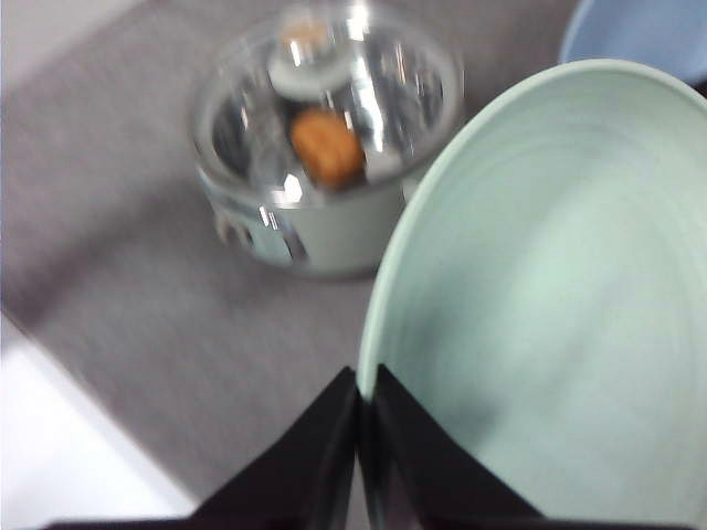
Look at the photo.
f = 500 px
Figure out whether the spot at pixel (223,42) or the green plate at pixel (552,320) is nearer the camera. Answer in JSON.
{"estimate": "green plate at pixel (552,320)"}
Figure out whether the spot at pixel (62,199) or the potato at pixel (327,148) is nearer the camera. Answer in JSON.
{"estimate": "potato at pixel (327,148)"}
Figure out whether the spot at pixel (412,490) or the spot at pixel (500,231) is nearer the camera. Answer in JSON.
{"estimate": "spot at pixel (412,490)"}
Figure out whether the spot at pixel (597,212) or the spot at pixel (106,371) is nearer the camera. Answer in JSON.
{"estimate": "spot at pixel (597,212)"}
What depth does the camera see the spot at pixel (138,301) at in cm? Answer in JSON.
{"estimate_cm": 50.1}
